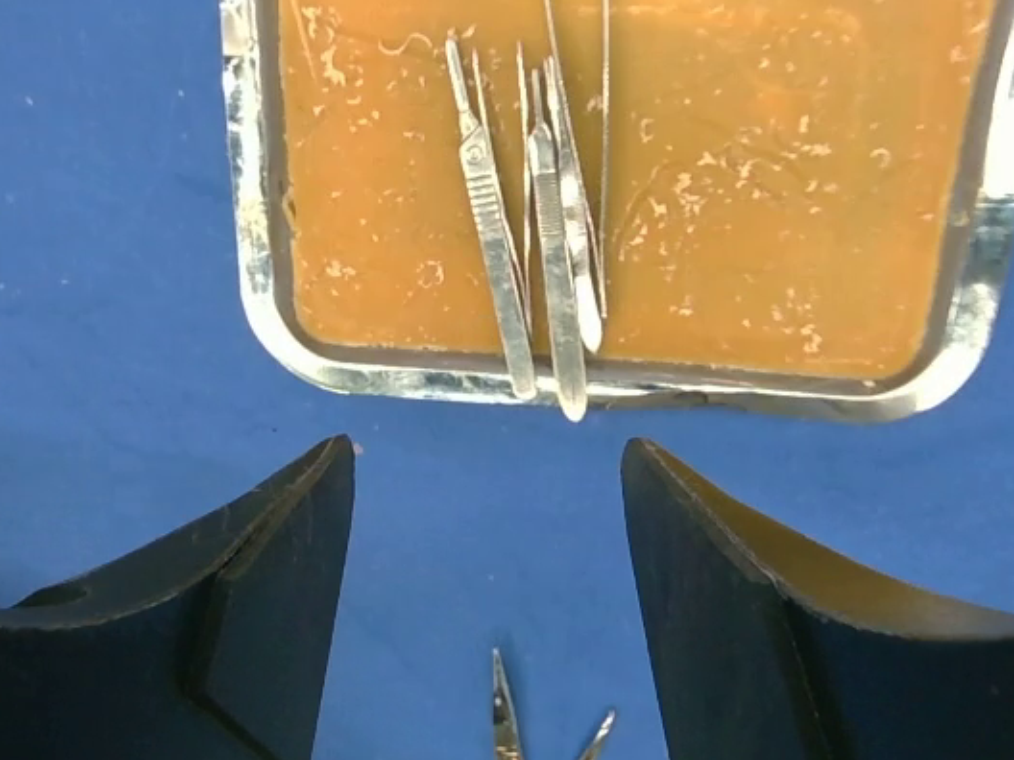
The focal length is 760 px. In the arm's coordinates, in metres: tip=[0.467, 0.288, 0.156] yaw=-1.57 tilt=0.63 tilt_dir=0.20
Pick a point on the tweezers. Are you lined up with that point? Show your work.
Tweezers: at (509, 290)
Spot straight below the gripper: (542, 320)
Gap right in the image ≈ -0.011 m
Gap up in the image ≈ 0.011 m
Image right, in the arm's axes = (cos(yaw), sin(yaw)) = (cos(-1.57), sin(-1.57)) = (0.001, -1.000)
Image up, in the arm's axes = (-sin(yaw), cos(yaw)) = (1.000, 0.001)
Move = gap right × image right + gap up × image up = -0.011 × (0.001, -1.000) + 0.011 × (1.000, 0.001) = (0.011, 0.011) m
Target = tip + move = (0.467, 0.288) + (0.011, 0.011) = (0.478, 0.299) m
Distance to move = √(0.011² + 0.011²) = 0.016 m
Lined up (within 0.02 m)? 0.016 < 0.02, so yes
